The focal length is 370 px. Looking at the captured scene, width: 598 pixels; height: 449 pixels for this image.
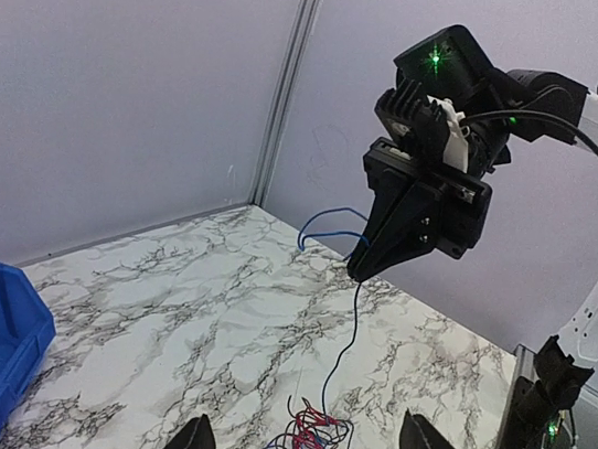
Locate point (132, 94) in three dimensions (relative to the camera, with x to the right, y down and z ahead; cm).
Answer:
(-28.0, -22.2, 56.3)

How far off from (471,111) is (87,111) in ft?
1.77

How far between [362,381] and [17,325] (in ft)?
1.53

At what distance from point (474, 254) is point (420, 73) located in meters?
0.52

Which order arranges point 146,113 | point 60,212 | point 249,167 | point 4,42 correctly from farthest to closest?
point 249,167 → point 146,113 → point 60,212 → point 4,42

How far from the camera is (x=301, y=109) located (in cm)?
86.1

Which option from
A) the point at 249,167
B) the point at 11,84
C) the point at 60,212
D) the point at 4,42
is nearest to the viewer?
the point at 4,42

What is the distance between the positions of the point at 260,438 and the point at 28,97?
549mm

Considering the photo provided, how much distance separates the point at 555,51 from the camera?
0.51 metres

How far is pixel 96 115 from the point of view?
527 mm

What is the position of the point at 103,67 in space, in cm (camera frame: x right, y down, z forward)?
(-30.6, -24.8, 49.5)

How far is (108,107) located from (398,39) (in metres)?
0.57

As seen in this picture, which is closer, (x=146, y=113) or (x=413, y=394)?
(x=413, y=394)

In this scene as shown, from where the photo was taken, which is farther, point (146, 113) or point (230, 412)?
point (146, 113)

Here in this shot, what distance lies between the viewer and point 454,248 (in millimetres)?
273

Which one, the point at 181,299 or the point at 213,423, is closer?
the point at 213,423

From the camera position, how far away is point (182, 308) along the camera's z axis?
20.75 inches

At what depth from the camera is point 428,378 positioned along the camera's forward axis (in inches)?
20.17

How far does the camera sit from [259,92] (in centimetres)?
81.1

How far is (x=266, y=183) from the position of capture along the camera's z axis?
96.1cm

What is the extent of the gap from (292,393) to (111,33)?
58.5 cm

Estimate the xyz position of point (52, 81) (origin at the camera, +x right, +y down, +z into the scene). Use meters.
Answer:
(-0.361, -0.214, 0.438)

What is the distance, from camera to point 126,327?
0.46 m
